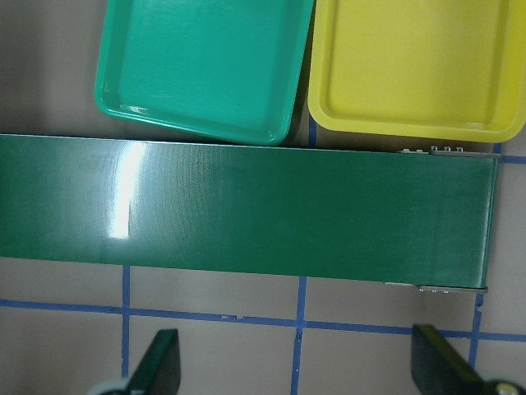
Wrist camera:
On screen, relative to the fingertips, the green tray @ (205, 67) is higher.
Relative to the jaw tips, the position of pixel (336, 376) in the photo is lower.
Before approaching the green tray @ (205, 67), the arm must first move 90 millimeters to the left and 188 millimeters up.
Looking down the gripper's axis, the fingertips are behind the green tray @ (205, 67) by 360 millimeters.
